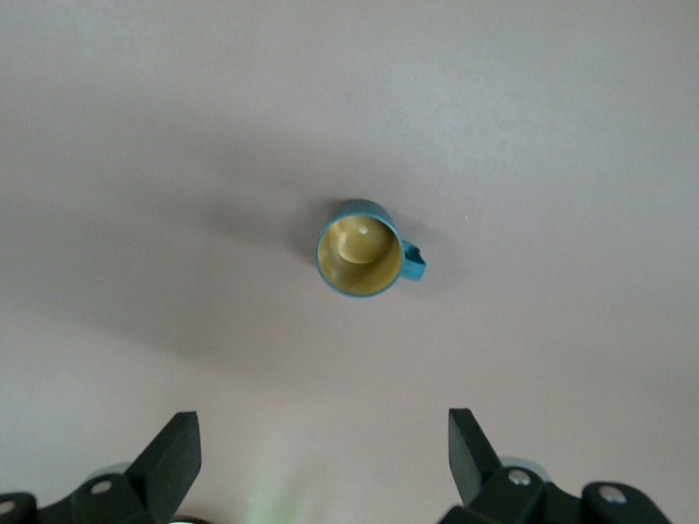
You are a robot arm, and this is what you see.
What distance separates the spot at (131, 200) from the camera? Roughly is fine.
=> 478 millimeters
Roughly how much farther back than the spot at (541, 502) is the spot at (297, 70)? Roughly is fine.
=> 332 millimeters
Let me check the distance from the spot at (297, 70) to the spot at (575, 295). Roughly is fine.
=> 394 millimeters
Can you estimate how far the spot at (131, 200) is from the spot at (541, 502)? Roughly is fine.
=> 499 millimeters
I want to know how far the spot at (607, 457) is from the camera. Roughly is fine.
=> 547 millimeters
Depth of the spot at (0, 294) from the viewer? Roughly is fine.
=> 522 millimeters
